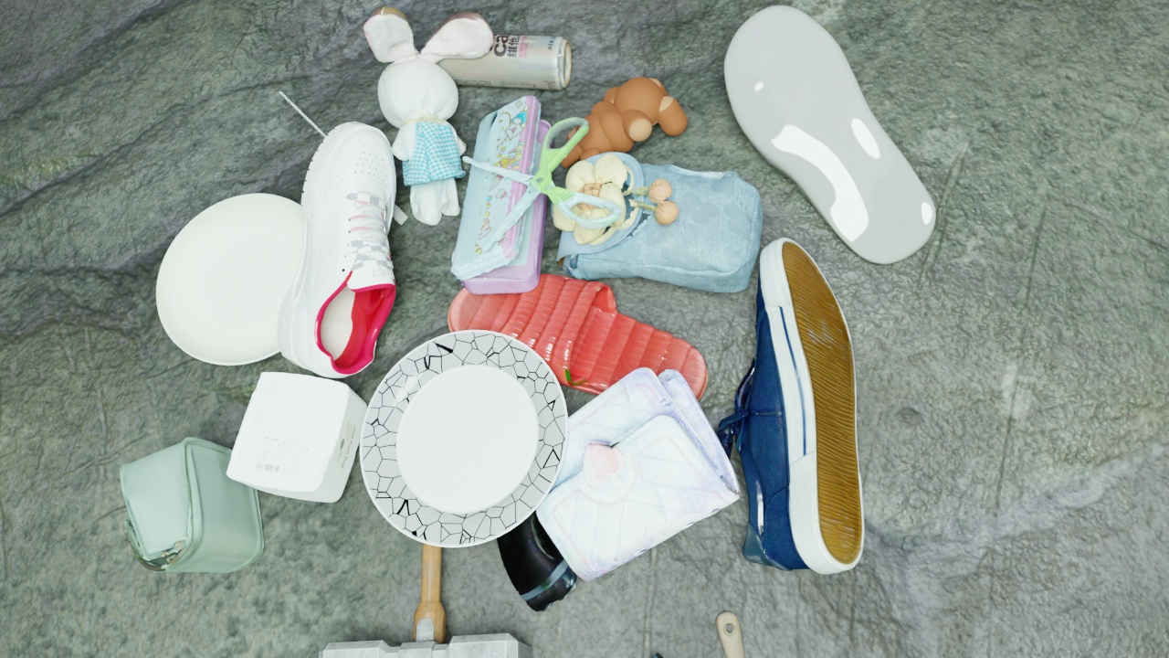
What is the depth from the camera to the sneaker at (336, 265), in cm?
76.8
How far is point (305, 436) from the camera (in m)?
0.74
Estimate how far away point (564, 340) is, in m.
0.73
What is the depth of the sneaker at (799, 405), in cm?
73.3
